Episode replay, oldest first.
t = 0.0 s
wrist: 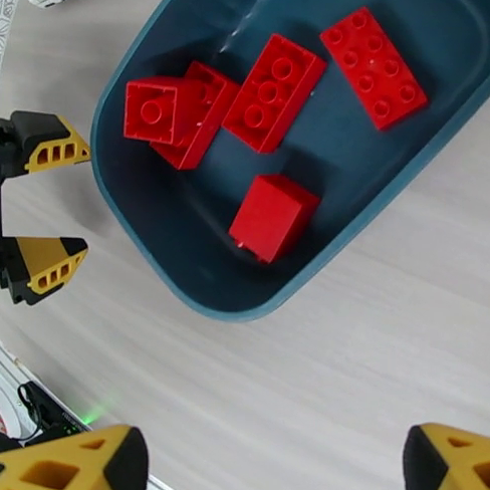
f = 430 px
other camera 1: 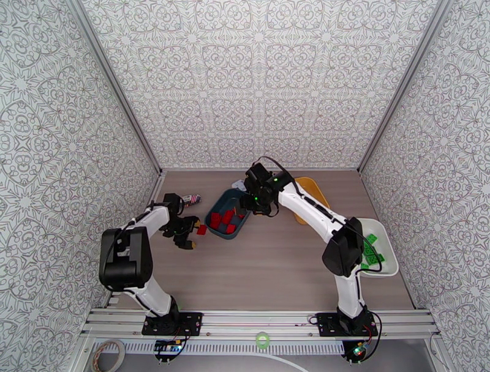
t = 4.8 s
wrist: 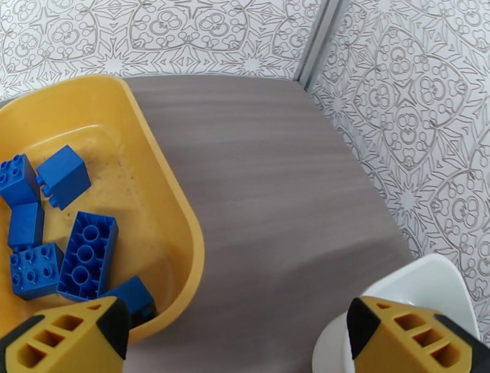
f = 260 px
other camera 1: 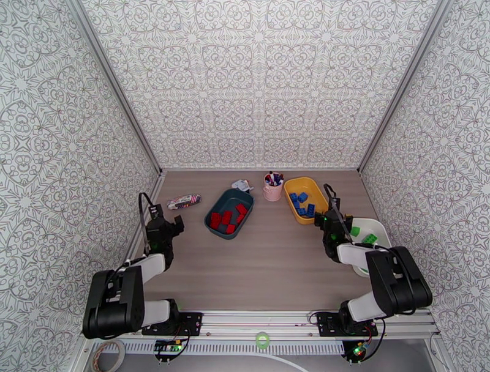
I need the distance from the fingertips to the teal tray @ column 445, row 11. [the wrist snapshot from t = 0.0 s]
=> About 22.4cm.
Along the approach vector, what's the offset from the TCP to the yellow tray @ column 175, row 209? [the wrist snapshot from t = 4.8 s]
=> About 6.5cm.
